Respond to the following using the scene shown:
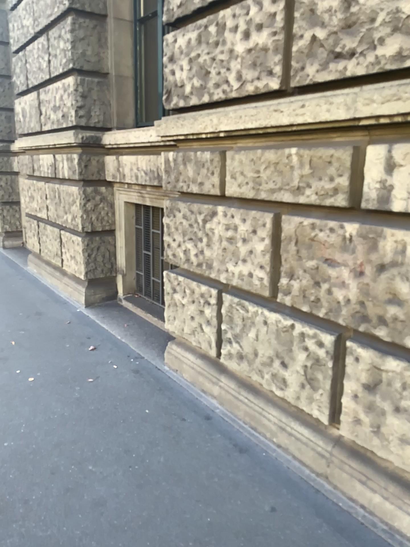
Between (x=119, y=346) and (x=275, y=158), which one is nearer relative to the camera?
(x=275, y=158)

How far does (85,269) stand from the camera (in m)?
4.68

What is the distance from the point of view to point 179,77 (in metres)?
2.78

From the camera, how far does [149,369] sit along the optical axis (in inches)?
131

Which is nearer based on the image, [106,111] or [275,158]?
[275,158]

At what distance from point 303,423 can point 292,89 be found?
160 cm

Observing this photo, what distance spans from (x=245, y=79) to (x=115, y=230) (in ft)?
9.14

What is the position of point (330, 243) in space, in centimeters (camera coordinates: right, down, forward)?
(55, -10, 197)

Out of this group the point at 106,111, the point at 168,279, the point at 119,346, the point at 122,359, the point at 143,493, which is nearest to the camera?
the point at 143,493

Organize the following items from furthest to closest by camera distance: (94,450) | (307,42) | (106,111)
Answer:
(106,111)
(94,450)
(307,42)

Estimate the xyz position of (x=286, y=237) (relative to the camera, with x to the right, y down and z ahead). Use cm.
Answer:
(40, -15, 220)

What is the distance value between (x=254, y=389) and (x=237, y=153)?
4.37 feet

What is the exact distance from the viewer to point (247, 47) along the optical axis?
7.40ft

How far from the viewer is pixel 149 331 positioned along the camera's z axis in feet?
13.2

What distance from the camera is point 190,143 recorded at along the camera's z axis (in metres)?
2.85

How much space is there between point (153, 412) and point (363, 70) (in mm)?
2159

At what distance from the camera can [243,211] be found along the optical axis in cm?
246

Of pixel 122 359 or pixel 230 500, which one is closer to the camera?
pixel 230 500

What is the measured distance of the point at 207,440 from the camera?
250cm

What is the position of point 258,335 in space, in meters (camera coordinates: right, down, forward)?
(0.30, 0.37, 2.45)

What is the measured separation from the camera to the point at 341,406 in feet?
6.63

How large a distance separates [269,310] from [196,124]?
118cm

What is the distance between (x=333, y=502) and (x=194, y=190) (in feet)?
5.98
